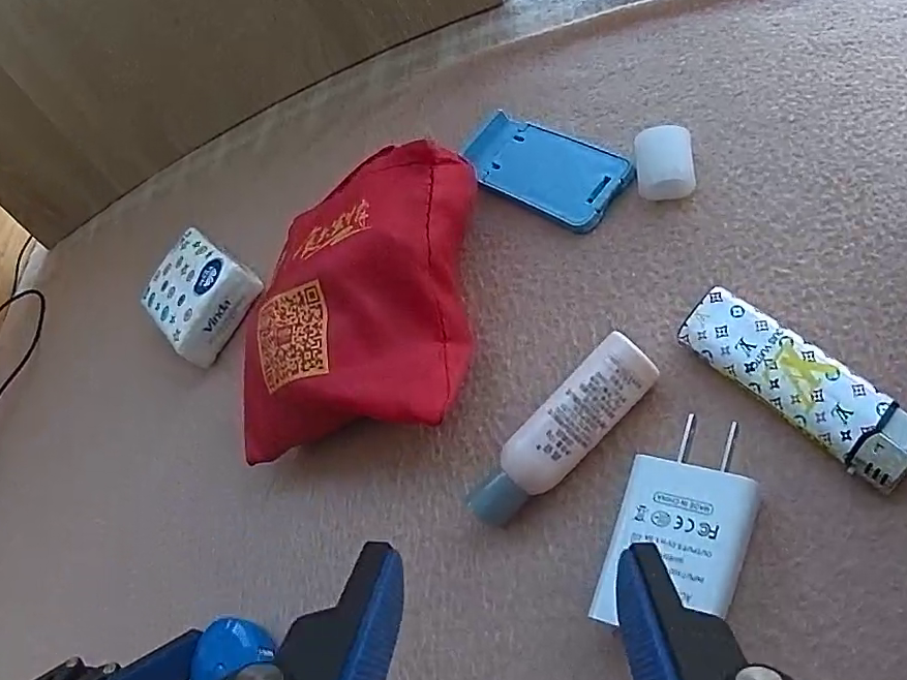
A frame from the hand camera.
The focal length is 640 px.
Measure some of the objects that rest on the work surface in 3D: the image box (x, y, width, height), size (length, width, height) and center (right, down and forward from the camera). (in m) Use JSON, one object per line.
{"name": "red fabric pouch", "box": [244, 140, 234, 325], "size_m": [0.118, 0.086, 0.049], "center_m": [-0.035, -0.012, 0.242]}

